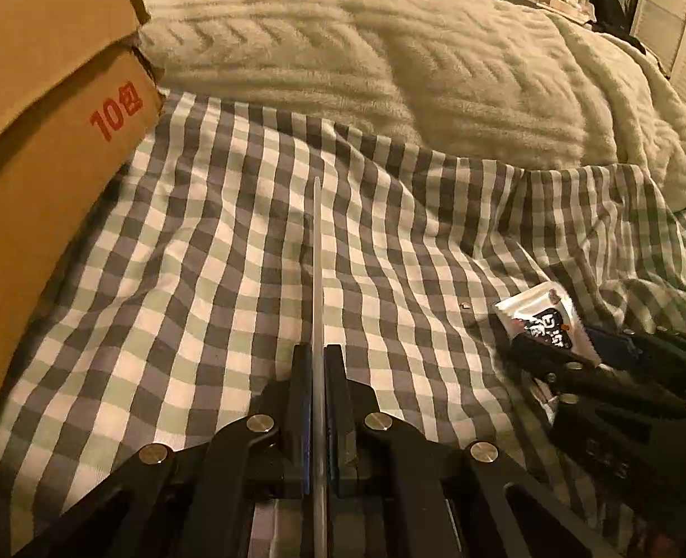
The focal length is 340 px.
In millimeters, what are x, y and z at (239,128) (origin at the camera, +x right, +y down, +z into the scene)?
(-57, -85, 174)

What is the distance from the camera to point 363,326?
0.474ft

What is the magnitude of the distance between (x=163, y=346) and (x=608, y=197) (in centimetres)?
29.1

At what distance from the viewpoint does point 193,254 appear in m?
0.129

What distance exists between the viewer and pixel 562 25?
0.202m

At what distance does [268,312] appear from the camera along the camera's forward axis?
13.3 cm

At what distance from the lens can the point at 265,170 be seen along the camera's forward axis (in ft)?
0.560

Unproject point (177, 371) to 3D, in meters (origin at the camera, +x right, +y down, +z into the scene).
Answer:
(-0.051, 0.029, 0.095)

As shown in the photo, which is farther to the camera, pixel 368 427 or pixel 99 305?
pixel 99 305

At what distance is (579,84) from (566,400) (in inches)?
9.19

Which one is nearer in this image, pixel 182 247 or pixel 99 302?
pixel 99 302

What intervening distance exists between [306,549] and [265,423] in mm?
40

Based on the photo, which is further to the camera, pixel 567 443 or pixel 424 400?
pixel 424 400

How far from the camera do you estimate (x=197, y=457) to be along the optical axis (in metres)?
0.067

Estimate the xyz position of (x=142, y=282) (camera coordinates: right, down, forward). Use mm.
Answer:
(-76, 2, 115)

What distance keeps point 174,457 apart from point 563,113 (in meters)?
0.282

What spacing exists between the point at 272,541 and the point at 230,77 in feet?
0.736

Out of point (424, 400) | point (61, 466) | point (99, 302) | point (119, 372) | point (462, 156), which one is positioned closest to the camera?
point (61, 466)

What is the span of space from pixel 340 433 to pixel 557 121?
24.0cm

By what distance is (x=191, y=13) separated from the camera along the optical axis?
0.157 meters

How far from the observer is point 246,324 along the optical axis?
0.406ft

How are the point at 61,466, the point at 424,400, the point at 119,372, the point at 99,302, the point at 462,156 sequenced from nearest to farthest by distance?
the point at 61,466 → the point at 119,372 → the point at 99,302 → the point at 424,400 → the point at 462,156

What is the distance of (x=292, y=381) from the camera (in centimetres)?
9.8
